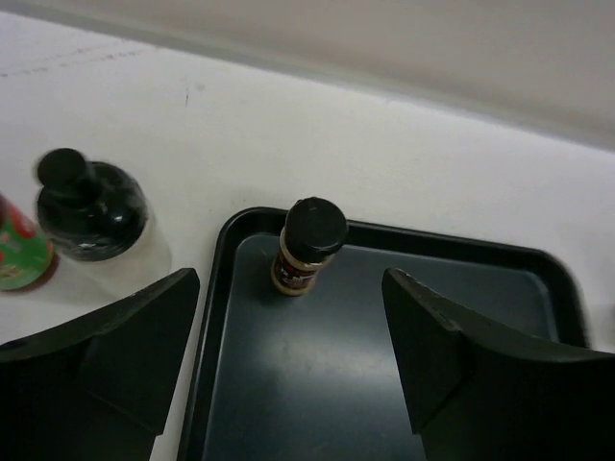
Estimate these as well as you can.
**Question:** how far is the hand from the white black-capped bottle at the finger tips
**Answer:** Around 0.124 metres to the white black-capped bottle.

**Question:** Tell me how far into the scene the black plastic tray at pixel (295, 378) sits, measured from the camera.
**Answer:** The camera is 0.300 metres from the black plastic tray.

